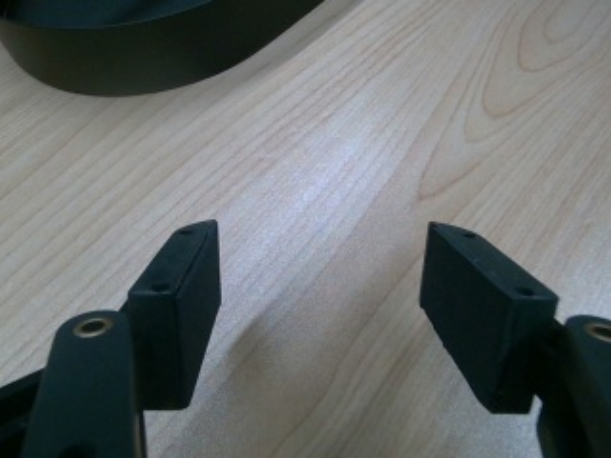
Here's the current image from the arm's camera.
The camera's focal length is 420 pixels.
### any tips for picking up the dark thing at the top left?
grip it gently by its rim

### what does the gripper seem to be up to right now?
hovering open, holding nothing

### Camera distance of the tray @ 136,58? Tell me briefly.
The tray @ 136,58 is at a depth of 15.3 cm.

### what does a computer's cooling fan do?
it moves air through the computer to keep its parts from overheating.

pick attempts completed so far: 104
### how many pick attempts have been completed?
104 pick attempts

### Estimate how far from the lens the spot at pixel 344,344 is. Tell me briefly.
Relative to the camera, the spot at pixel 344,344 sits at a depth of 11.5 cm.

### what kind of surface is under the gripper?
a light wood-grain tabletop

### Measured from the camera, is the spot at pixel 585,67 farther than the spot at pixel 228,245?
yep

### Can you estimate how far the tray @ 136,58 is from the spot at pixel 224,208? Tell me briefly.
From the spot at pixel 224,208 to the tray @ 136,58 it is 7.0 cm.

